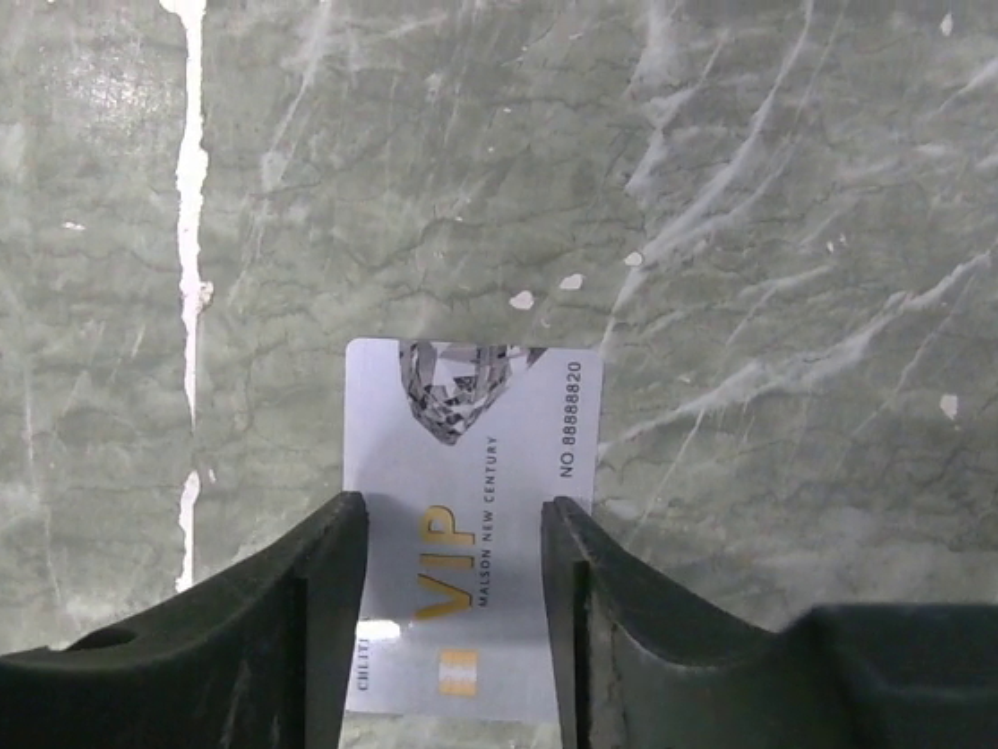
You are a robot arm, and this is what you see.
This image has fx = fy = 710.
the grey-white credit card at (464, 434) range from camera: 15.1 cm
